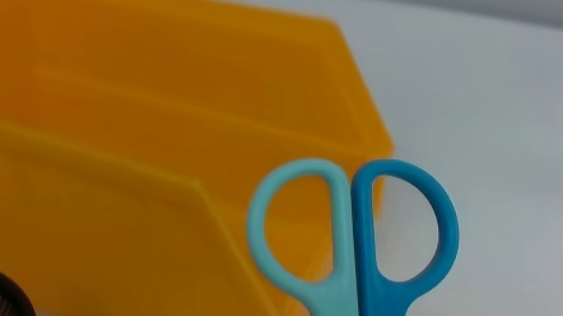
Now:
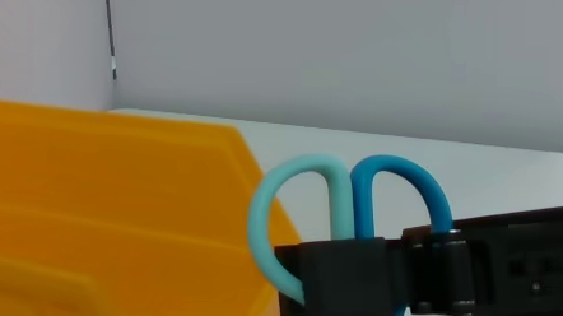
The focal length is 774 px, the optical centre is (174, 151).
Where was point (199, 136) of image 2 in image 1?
[296, 30]
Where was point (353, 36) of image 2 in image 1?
out of view
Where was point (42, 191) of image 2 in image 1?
[130, 72]
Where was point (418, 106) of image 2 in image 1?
out of view
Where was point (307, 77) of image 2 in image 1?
out of view
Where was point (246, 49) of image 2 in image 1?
out of view
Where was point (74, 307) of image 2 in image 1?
[184, 208]
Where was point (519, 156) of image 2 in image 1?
out of view
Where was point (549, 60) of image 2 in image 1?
out of view
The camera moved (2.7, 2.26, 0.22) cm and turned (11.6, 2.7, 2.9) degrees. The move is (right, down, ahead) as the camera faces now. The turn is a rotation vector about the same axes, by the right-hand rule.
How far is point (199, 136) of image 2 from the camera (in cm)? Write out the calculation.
In image 1: (296, 30)
Lens distortion: small
With the camera's turn undone = (296, 30) rotated by (-11.6, -2.7, -2.9) degrees = (255, 183)
Disparity in x = 255 − 199 = 56 px
Pixels from centre = 255 − 174 = 81 px
Depth = (focal length × move right − pixels from centre × move ahead) ÷ disparity = (774 × 2.7 − 81 × 0.22) ÷ 56 = (2089.8 − 17.82) ÷ 56 = 2071.98 ÷ 56 = 37.0 cm
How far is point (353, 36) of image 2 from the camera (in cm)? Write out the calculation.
In image 1: out of view, so can't triangulate
Depth by eye ≈ 64.5 cm
